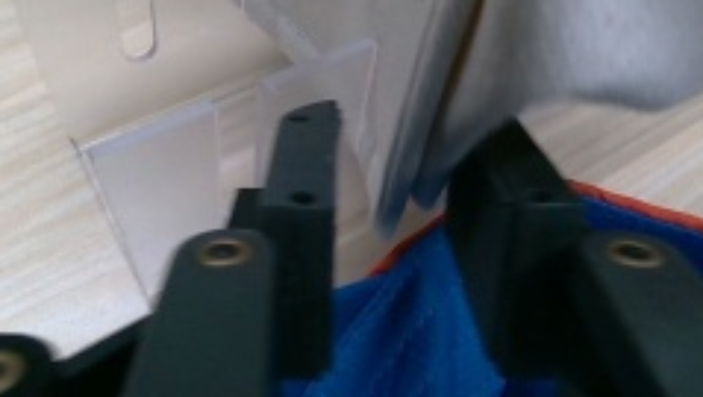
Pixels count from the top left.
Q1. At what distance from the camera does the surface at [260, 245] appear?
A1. Somewhere near 8 cm.

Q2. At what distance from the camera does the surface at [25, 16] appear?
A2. Somewhere near 16 cm.

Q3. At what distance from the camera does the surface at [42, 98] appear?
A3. Somewhere near 21 cm.

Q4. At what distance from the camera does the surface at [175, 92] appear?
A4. Somewhere near 21 cm.

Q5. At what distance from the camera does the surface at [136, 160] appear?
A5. Somewhere near 13 cm.

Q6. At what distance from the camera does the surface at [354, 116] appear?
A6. Somewhere near 15 cm.

